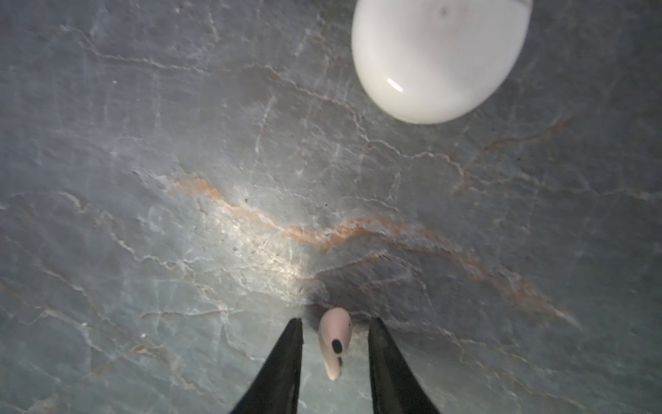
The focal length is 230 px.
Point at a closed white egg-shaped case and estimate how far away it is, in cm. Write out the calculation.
Pixel: (439, 57)
Endpoints: (353, 62), (515, 62)
Apparent span = 515 - 353 = 162 px
Actual span: about 4.6 cm
Distance = focal length * actual span / apparent span = 230 * 4.6 / 162 = 6.5 cm
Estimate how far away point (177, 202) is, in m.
0.103
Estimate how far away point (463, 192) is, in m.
0.088
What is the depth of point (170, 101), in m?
0.096
